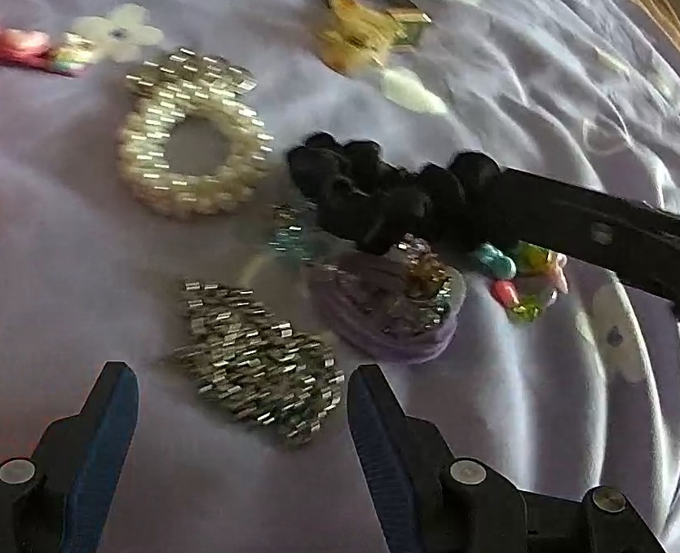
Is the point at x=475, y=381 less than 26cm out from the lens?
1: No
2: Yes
2
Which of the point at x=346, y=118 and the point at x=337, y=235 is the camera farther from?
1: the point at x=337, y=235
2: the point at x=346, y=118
2
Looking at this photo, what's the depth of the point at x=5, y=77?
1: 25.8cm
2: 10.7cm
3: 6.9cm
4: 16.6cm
4
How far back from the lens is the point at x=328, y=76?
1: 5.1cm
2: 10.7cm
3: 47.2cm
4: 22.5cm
4
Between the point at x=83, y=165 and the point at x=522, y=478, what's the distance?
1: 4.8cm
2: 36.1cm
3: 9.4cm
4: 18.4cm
4
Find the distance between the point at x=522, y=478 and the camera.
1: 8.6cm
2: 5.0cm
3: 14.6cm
3
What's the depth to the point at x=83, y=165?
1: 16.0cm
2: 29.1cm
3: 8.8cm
1
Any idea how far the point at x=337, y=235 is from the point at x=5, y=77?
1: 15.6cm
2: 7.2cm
1
